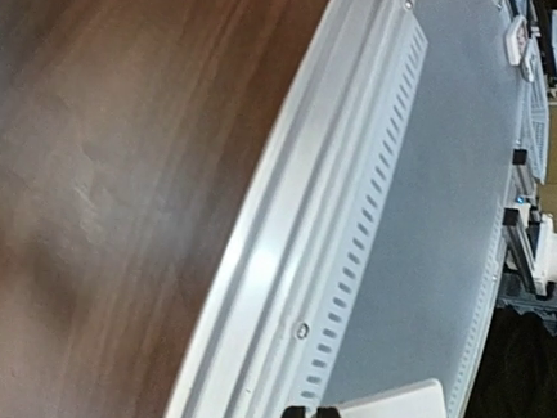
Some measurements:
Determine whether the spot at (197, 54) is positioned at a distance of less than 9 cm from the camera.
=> no
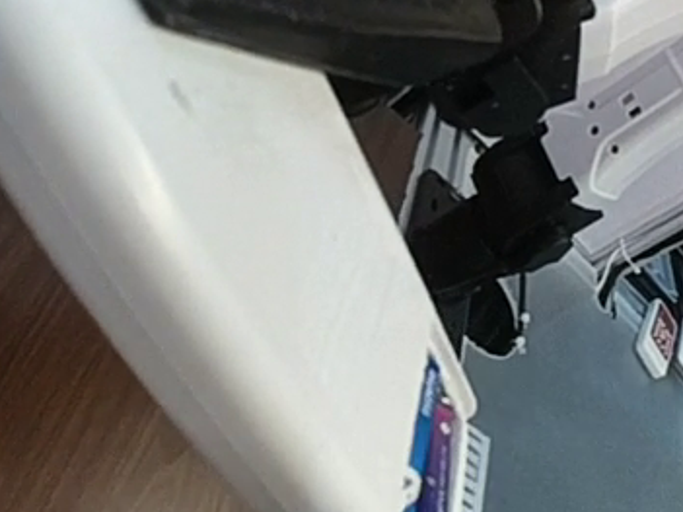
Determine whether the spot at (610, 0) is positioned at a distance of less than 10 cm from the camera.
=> no
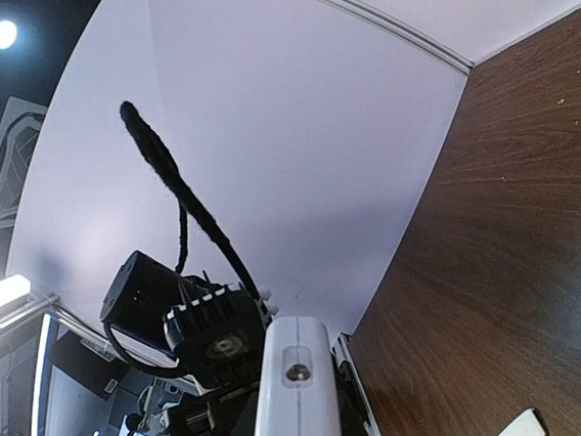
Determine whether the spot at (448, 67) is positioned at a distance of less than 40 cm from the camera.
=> no
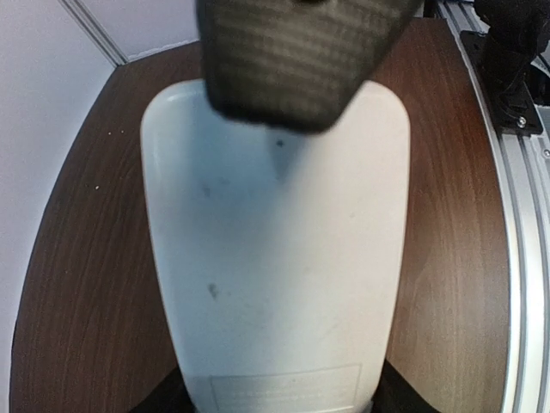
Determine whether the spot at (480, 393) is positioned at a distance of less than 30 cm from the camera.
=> yes
